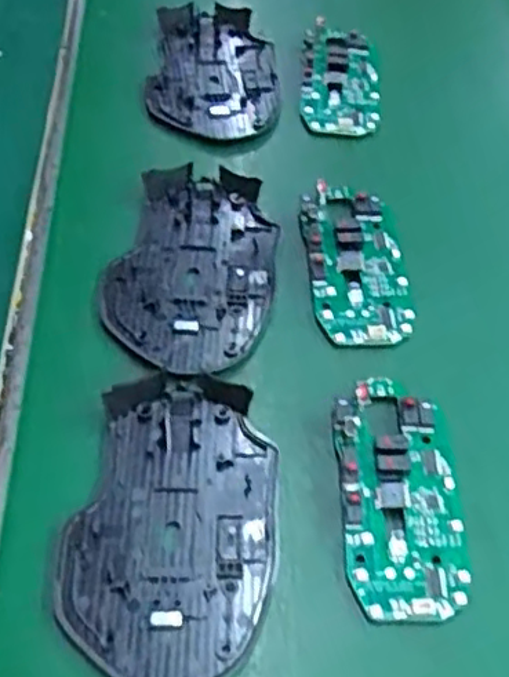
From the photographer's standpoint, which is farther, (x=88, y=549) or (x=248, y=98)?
(x=248, y=98)

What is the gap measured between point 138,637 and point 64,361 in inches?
4.77

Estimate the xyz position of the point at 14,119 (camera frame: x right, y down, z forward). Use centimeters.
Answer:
(-12.3, -11.2, 40.0)

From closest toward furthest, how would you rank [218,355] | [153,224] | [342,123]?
1. [218,355]
2. [153,224]
3. [342,123]

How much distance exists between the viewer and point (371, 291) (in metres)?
0.352

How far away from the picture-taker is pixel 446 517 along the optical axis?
287 millimetres

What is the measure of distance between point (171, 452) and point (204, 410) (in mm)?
22

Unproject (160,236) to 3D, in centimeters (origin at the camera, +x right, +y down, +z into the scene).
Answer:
(-4.4, -4.8, 36.8)

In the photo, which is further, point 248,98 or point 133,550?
point 248,98

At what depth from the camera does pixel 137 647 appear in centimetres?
25.7

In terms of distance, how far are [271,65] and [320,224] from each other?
0.130 metres

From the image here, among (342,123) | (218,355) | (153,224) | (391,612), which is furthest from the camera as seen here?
(342,123)

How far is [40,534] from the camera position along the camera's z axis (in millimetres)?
280

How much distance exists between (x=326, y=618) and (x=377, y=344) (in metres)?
0.121

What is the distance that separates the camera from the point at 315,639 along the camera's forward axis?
264 mm

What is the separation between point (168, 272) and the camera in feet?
1.162

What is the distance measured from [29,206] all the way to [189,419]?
144 mm

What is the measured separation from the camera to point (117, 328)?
0.333m

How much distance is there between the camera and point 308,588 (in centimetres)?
27.4

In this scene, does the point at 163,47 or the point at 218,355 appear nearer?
the point at 218,355

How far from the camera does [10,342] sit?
331 millimetres

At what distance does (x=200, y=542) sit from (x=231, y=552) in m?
0.012

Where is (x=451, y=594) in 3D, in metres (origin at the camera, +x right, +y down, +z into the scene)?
(0.070, 0.091, 0.270)
